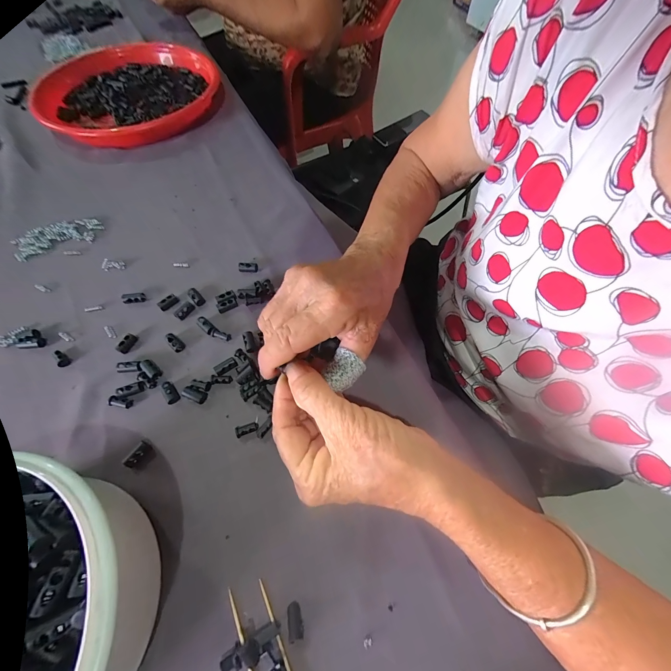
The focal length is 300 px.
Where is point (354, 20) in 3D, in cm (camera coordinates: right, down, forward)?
(3.9, -63.8, 60.2)

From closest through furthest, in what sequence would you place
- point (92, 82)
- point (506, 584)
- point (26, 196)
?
point (506, 584) → point (26, 196) → point (92, 82)

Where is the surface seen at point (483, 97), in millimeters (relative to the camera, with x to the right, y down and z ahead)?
(110, -177, 222)

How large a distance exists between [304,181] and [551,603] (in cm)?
59.5

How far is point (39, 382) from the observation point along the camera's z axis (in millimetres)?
250

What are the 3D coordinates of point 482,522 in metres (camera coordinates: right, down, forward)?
(0.075, 0.096, 0.153)

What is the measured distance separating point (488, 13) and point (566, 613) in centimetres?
212.0

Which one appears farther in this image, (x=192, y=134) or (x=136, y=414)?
(x=192, y=134)

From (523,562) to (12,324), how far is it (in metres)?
0.432

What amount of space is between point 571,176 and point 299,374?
21.3 cm

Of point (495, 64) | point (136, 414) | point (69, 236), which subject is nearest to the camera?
point (495, 64)

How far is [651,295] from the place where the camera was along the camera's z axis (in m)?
0.165

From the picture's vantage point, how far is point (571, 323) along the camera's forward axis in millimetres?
211

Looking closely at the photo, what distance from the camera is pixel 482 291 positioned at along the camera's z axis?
0.271 meters

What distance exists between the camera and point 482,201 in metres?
0.287

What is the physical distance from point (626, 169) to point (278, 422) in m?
0.239

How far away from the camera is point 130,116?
0.412 metres

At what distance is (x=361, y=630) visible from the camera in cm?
18.1

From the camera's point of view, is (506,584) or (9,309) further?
(9,309)

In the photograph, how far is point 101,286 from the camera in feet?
0.968

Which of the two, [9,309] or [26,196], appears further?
[26,196]

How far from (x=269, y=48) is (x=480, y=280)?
0.690 meters

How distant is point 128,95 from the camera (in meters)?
0.428
